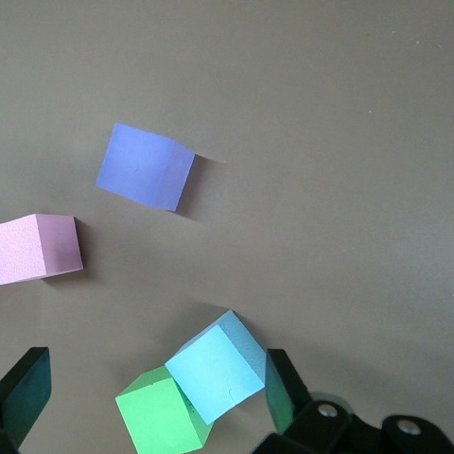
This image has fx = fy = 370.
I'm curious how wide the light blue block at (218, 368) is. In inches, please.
Roughly 3.1 in.
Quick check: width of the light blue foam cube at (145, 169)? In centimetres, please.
Looks like 8.0 cm.
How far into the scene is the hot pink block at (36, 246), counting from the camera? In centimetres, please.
Maybe 34.7 cm.
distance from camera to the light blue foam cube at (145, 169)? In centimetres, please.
It's roughly 31.4 cm from the lens.
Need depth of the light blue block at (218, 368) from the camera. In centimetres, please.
That's 29.4 cm.
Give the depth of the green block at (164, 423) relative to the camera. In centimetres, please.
The depth is 30.9 cm.
